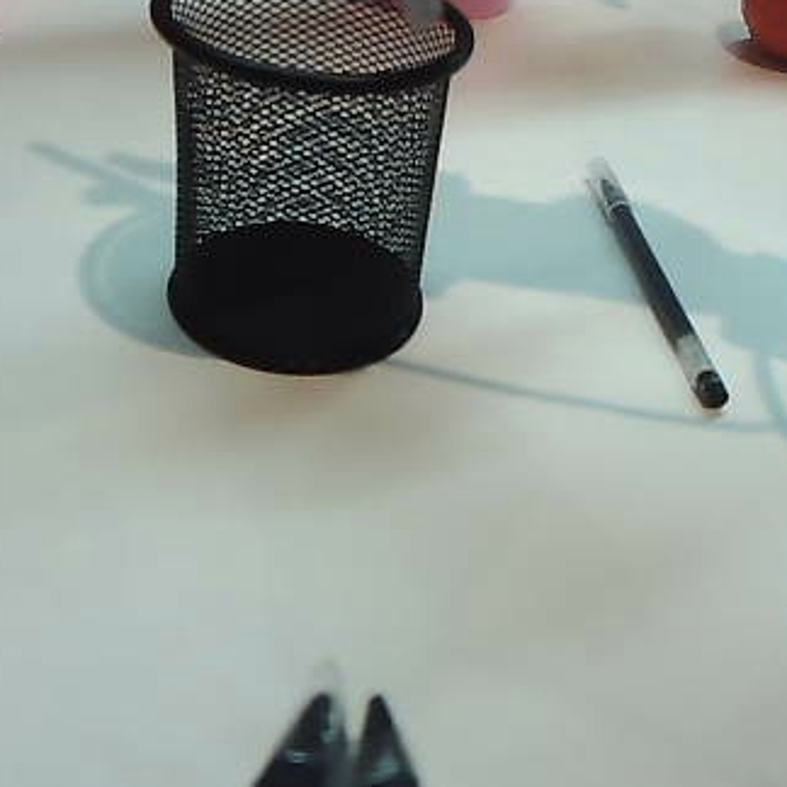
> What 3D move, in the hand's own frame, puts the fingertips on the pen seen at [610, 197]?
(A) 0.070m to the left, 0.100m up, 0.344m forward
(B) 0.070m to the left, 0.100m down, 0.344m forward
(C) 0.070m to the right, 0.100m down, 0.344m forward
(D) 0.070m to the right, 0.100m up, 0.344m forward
C
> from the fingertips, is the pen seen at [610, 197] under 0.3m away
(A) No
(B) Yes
A
